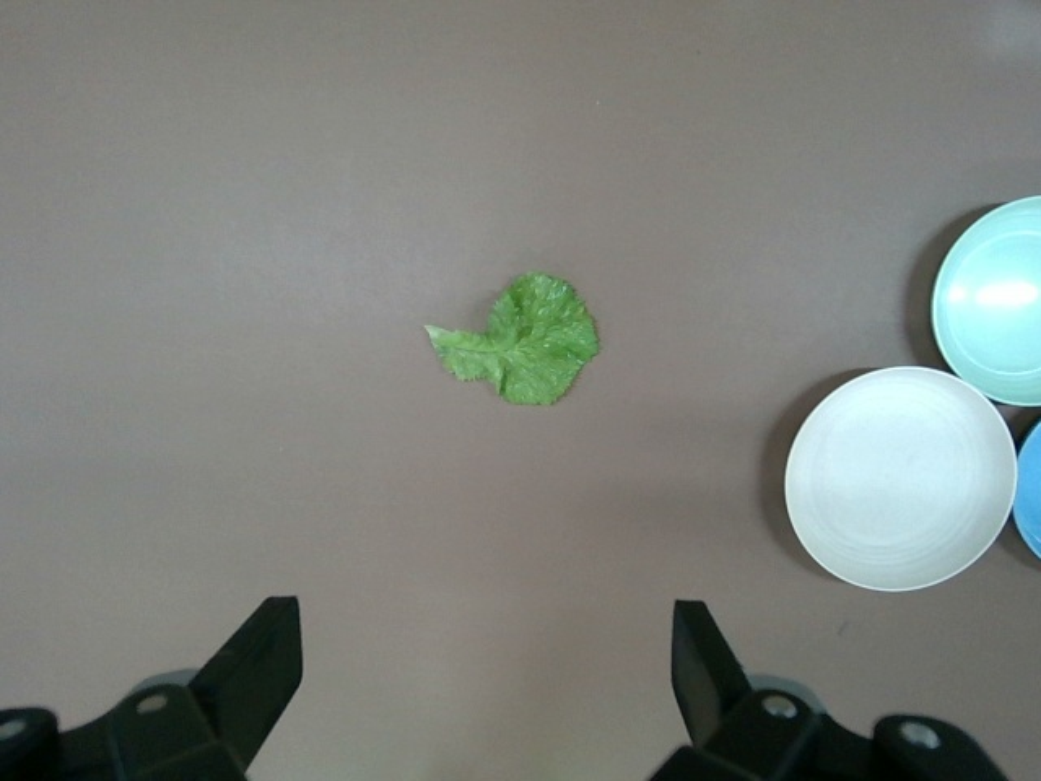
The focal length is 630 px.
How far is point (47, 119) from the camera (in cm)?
62.7
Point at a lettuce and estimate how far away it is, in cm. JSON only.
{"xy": [521, 344], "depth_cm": 63.2}
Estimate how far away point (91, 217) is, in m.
0.64
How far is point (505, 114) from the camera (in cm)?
61.5
